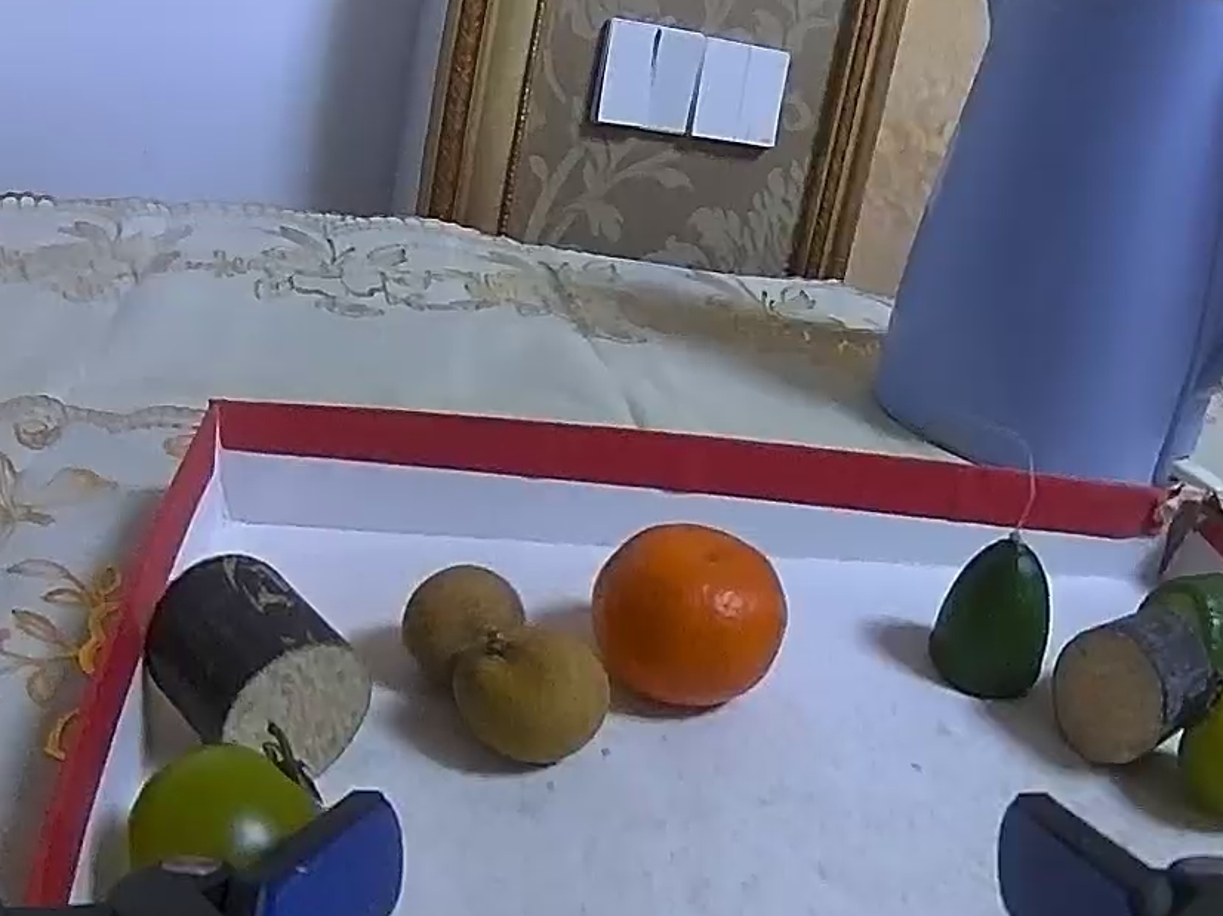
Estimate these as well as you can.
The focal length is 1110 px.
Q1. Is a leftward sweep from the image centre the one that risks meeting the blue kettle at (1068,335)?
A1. No

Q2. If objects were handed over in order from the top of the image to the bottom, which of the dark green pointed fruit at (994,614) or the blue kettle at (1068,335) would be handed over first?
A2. The blue kettle

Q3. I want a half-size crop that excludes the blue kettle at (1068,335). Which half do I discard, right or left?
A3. Right

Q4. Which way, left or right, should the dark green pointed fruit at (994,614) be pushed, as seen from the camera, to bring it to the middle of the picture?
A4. Left

